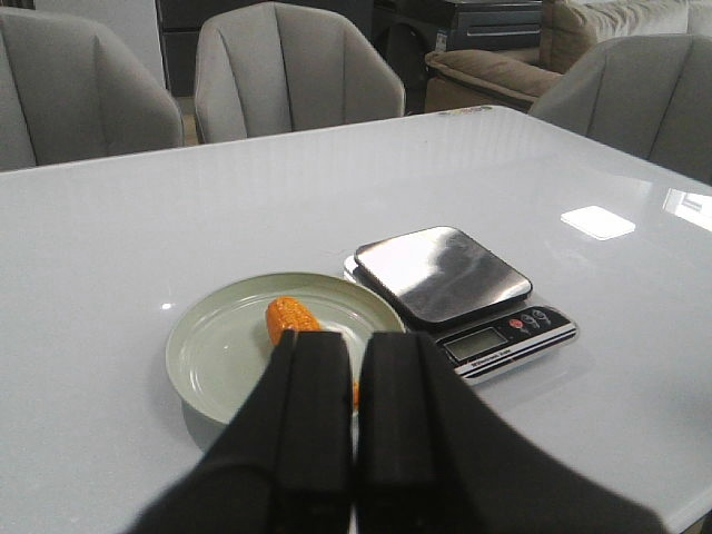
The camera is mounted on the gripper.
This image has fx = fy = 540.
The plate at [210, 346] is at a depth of 46.6 centimeters.
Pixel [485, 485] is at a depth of 6.6 centimeters.
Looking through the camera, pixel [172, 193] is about 74.9 centimeters away.
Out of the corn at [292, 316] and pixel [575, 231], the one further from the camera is pixel [575, 231].
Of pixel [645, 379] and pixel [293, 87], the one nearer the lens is pixel [645, 379].
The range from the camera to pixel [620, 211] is 75.7 centimeters.
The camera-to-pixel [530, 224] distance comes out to 71.7 centimeters.
